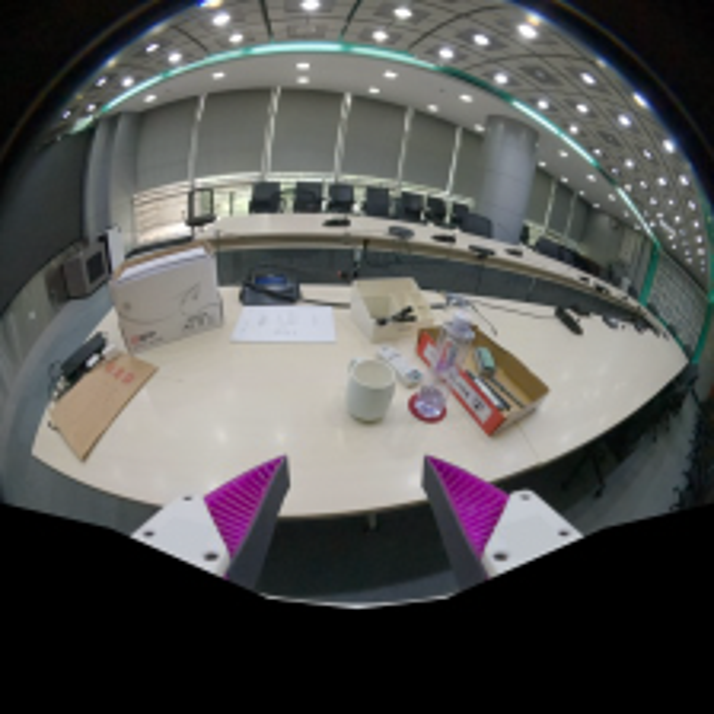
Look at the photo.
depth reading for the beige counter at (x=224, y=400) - 0.54 m.
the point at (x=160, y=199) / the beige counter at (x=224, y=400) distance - 5.37 m.
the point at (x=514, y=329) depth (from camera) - 1.01 m.
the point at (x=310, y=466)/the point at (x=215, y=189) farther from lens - The point at (x=215, y=189).
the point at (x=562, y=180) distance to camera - 5.14 m.
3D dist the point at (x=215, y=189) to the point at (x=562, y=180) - 9.08 m.
